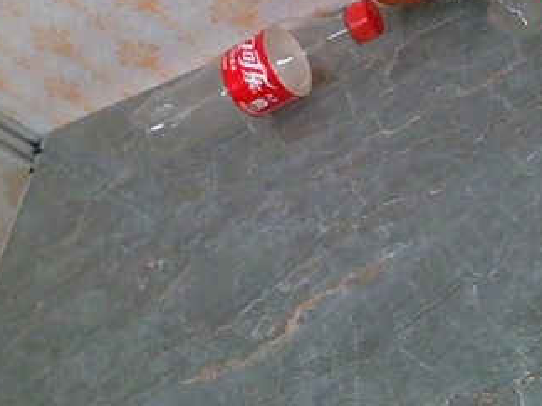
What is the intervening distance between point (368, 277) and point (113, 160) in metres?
0.375

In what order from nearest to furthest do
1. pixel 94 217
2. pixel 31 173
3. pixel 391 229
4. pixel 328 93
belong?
1. pixel 391 229
2. pixel 328 93
3. pixel 94 217
4. pixel 31 173

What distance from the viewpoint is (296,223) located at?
0.477 metres

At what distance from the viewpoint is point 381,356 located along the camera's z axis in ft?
1.264

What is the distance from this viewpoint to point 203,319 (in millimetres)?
498

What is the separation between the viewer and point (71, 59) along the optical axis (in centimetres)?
72.1

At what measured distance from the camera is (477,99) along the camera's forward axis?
41.8cm

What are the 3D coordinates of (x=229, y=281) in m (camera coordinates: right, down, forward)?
(-0.031, 0.057, 0.497)

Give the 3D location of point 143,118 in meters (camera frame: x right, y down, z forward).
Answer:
(-0.113, -0.076, 0.582)

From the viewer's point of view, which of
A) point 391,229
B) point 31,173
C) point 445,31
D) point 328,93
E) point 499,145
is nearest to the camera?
point 499,145

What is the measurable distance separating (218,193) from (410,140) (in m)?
0.181

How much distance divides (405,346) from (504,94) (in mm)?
168

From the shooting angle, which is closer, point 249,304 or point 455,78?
point 455,78

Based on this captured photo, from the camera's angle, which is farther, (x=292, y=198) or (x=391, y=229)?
(x=292, y=198)

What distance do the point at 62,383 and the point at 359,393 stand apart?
30.1 centimetres

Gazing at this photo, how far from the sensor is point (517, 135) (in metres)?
0.387

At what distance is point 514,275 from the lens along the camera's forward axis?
352 millimetres

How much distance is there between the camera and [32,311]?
2.182 feet

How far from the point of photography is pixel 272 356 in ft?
1.437

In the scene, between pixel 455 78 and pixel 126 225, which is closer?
pixel 455 78

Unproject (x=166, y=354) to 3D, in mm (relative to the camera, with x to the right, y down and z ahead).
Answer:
(-78, 113, 505)

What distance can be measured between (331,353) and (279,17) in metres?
0.323

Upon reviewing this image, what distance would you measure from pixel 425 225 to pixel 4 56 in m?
0.551
